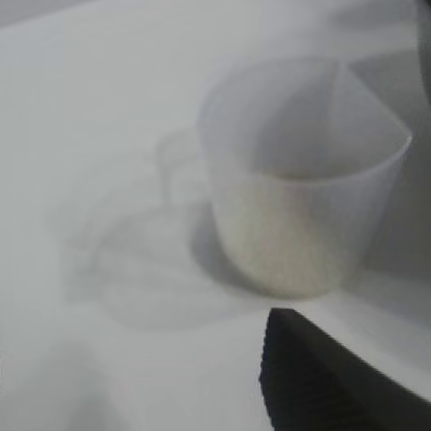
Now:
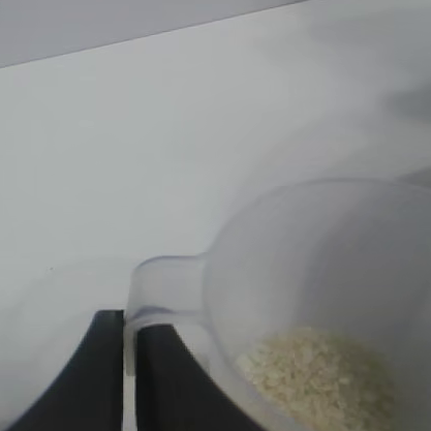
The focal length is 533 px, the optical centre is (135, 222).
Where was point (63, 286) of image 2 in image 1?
[89, 158]
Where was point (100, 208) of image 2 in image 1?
[111, 106]
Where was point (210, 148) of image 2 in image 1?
[192, 56]
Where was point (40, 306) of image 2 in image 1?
[74, 172]
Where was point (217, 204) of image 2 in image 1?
[198, 94]
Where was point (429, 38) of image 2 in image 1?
out of view
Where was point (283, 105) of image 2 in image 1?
[250, 19]
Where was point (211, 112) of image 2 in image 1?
[193, 29]
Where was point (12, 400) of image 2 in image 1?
[62, 226]
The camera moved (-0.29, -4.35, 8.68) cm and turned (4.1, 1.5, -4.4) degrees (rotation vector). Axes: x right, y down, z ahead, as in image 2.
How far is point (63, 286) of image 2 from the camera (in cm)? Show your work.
In image 1: (89, 158)
Lens distortion: small
Without the rotation = (89, 158) rotated by (-4.1, -1.5, 4.4) degrees = (79, 192)
Disparity in y = 192 - 286 = -94 px
Pixels from centre = 192 - 222 = -30 px
Depth = (focal length * move down - pixels from centre * move ahead) / disparity = (533 * (-4.35) - (-30) * 8.68) / (-94) = (-2318.55 - (-260.4)) / (-94) = -2058.15 / (-94) = 21.9 cm
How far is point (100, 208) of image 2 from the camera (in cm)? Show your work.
In image 1: (111, 106)
Lens distortion: small
Without the rotation = (111, 106) rotated by (-4.1, -1.5, 4.4) degrees = (105, 143)
Disparity in y = 143 - 208 = -65 px
Pixels from centre = 143 - 222 = -79 px
Depth = (focal length * move down - pixels from centre * move ahead) / disparity = (533 * (-4.35) - (-79) * 8.68) / (-65) = (-2318.55 - (-685.72)) / (-65) = -1632.83 / (-65) = 25.1 cm
